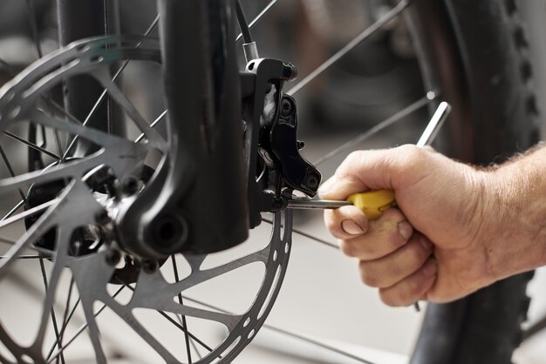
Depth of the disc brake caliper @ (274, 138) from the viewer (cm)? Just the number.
60.6
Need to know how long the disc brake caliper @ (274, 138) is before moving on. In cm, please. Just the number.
8.5
